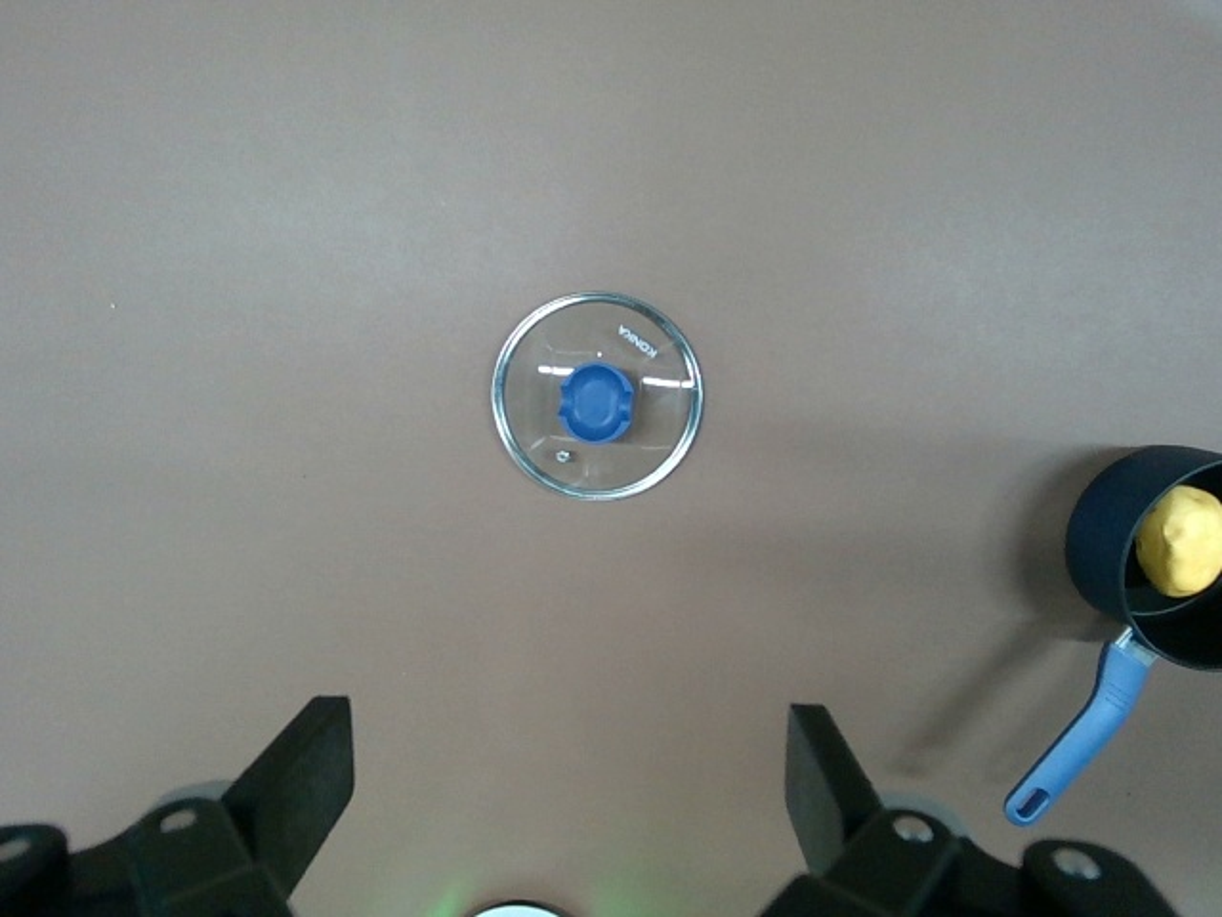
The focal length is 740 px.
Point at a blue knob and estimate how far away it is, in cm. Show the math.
Location: (596, 392)
Edges: (593, 442), (600, 364)
Span in pixels = sqrt((600 - 593)^2 + (442 - 364)^2) = 78 px
Real span: about 5.9 cm
Depth = focal length * real span / span in pixels = 740 * 5.9 / 78 = 56.0 cm
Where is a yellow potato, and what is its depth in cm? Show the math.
Location: (1180, 530)
Edges: (1179, 486), (1179, 597)
Span in pixels = 597 - 486 = 111 px
Real span: about 8.9 cm
Depth = focal length * real span / span in pixels = 740 * 8.9 / 111 = 59.3 cm
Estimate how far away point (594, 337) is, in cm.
60.8
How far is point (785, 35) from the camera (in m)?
0.565
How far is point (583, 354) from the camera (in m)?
0.611
